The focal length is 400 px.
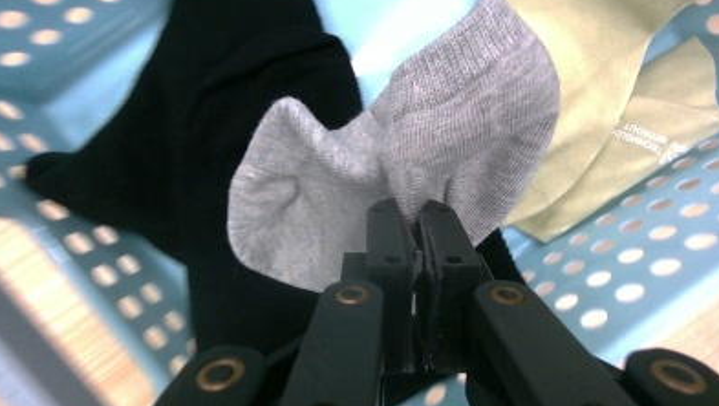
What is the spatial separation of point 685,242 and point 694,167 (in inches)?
2.16

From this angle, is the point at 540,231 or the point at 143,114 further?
the point at 540,231

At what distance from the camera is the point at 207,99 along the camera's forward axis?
164 mm

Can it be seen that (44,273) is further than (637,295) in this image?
Yes

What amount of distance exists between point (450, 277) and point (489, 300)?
1.0 cm

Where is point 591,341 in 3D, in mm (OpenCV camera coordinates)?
(73, 43, 122)

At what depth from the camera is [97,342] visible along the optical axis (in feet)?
0.622

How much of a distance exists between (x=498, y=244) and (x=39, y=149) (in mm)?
192

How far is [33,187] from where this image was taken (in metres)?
0.142

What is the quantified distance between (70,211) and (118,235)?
0.021 m

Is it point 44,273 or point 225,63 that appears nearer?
point 225,63

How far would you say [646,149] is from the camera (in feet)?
0.550

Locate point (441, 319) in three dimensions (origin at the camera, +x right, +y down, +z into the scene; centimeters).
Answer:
(1.7, 2.4, 8.0)

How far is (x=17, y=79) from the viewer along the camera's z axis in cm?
16.2

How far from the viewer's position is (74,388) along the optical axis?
0.114 metres

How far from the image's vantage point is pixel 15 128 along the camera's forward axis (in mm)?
156

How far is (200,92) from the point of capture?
0.161 meters

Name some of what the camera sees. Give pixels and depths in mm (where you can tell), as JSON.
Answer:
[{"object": "black sock", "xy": [229, 105], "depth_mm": 166}, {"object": "grey sock", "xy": [412, 160]}, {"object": "pale yellow-green sock", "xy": [613, 77], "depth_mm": 173}]
